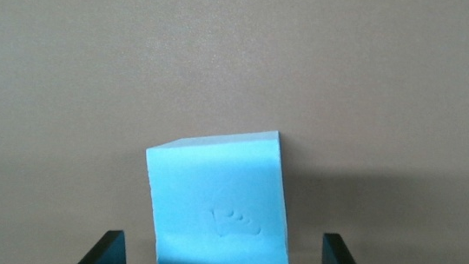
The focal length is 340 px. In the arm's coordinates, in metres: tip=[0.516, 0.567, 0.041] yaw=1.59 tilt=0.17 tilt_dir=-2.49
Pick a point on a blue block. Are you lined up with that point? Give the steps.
Blue block: at (216, 186)
Going straight down, the gripper lands at: (226, 240)
Offset right in the image: about -0.001 m
Offset up in the image: about 0.029 m
Image right, in the arm's axes = (cos(yaw), sin(yaw)) = (cos(1.59), sin(1.59)) = (-0.019, 1.000)
Image up, in the arm's axes = (-sin(yaw), cos(yaw)) = (-1.000, -0.019)
Move = offset right * image right + offset up * image up = -0.001 * (-0.019, 1.000) + 0.029 * (-1.000, -0.019) = (-0.029, -0.002) m
New position = tip + move = (0.516, 0.567) + (-0.029, -0.002) = (0.487, 0.565) m
Length of the move = sqrt((-0.029)^2 + (-0.002)^2) = 0.029 m
Lined up (within 0.02 m)? 0.029 >= 0.02, so no
